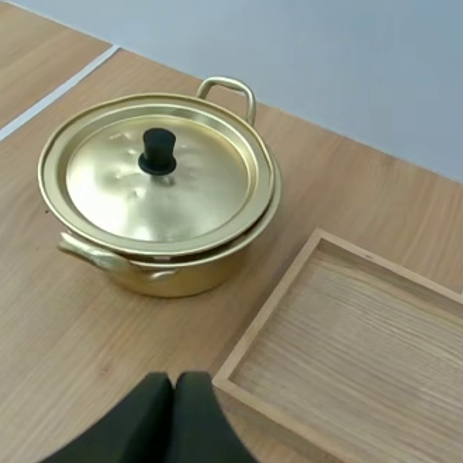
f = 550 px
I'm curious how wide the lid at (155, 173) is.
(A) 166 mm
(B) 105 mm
A
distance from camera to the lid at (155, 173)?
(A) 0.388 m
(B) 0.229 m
A
